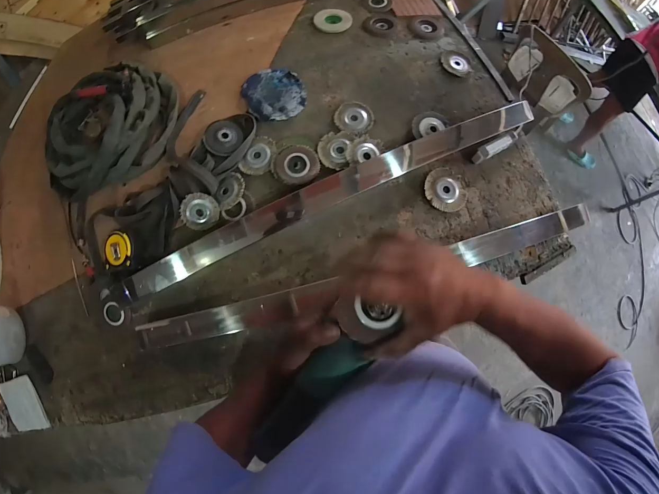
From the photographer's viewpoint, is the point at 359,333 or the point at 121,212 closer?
the point at 359,333

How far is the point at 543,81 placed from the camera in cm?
94.7

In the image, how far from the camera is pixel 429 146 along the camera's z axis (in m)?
2.33

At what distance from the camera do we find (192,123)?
0.63 m

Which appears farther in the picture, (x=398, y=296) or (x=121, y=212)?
(x=121, y=212)

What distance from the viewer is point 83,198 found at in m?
0.58

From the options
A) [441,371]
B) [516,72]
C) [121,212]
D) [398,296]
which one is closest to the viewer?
[398,296]

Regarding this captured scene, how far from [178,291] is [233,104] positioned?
407 mm

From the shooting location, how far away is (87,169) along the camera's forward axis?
527 mm

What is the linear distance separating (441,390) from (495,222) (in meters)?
0.45

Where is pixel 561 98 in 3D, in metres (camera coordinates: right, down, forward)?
(1.112, -0.715, 1.145)

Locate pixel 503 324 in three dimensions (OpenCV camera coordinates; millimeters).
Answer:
(180, 80, 296)

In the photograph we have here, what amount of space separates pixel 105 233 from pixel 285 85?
509 mm

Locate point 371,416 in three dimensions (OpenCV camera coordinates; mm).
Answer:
(37, 152, 262)

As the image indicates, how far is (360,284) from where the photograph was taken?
298 mm

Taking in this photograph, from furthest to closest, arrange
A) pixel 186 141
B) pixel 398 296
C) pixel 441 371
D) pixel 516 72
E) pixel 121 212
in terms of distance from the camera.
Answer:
1. pixel 516 72
2. pixel 186 141
3. pixel 121 212
4. pixel 441 371
5. pixel 398 296

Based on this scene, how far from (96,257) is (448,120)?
0.83 m

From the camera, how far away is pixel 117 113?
1.703ft

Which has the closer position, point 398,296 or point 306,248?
point 398,296

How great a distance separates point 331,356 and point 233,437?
16.2cm

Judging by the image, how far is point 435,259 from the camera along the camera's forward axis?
308 millimetres

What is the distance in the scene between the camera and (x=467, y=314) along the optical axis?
0.969ft

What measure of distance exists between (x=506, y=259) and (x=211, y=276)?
594 mm
